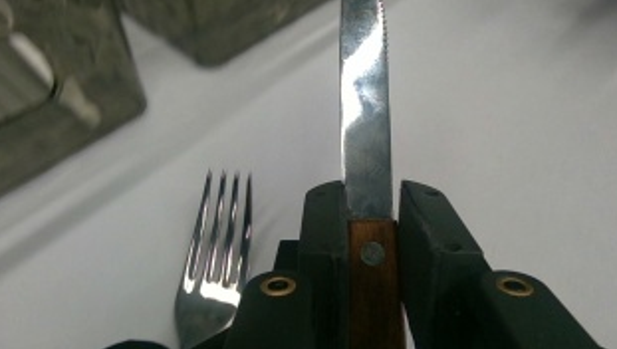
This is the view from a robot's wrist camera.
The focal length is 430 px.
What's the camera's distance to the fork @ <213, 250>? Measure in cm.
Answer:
Looking through the camera, the fork @ <213, 250> is about 17.1 centimeters away.
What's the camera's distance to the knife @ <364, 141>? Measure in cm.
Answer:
Looking through the camera, the knife @ <364, 141> is about 9.9 centimeters away.
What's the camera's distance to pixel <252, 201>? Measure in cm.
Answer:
Looking through the camera, pixel <252, 201> is about 18.6 centimeters away.
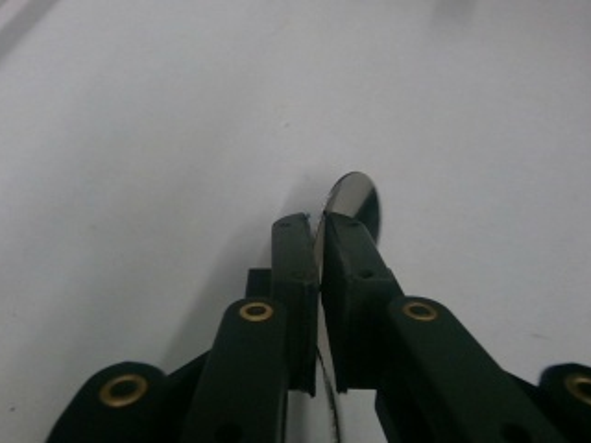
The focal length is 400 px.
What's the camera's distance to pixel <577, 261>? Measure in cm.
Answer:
Looking through the camera, pixel <577, 261> is about 13.8 centimeters away.
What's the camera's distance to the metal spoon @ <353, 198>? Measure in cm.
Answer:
Looking through the camera, the metal spoon @ <353, 198> is about 11.5 centimeters away.
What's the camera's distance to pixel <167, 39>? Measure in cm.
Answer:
Looking through the camera, pixel <167, 39> is about 15.0 centimeters away.
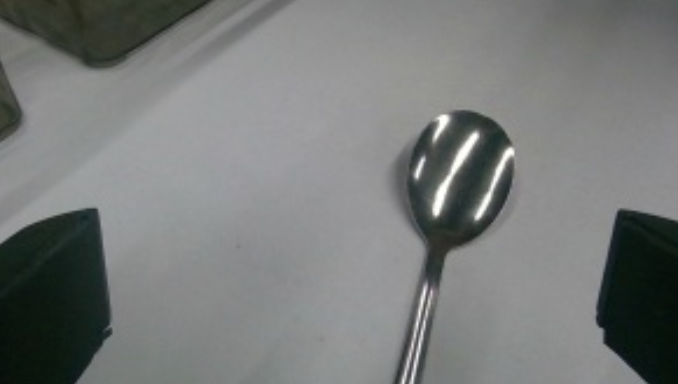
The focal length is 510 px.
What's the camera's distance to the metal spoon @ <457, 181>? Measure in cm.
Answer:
Looking through the camera, the metal spoon @ <457, 181> is about 17.9 centimeters away.
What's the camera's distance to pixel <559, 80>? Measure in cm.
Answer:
Looking through the camera, pixel <559, 80> is about 24.6 centimeters away.
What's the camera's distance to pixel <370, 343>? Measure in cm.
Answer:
Looking through the camera, pixel <370, 343> is about 14.6 centimeters away.
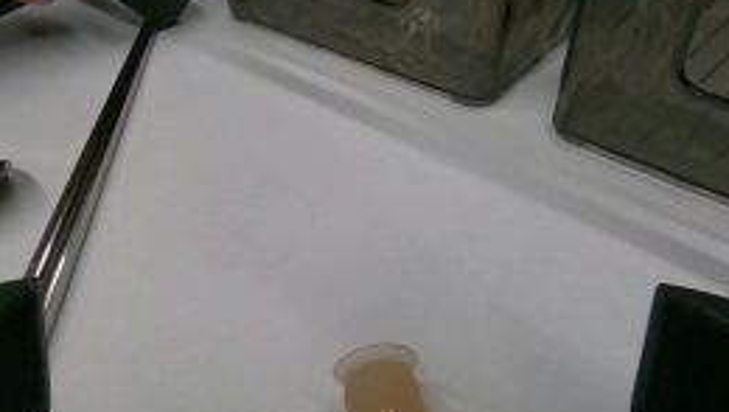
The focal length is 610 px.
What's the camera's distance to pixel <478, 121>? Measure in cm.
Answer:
Looking through the camera, pixel <478, 121> is about 23.2 centimeters away.
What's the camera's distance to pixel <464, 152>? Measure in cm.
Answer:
Looking through the camera, pixel <464, 152> is about 22.0 centimeters away.
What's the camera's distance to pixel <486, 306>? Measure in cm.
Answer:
Looking through the camera, pixel <486, 306> is about 17.3 centimeters away.
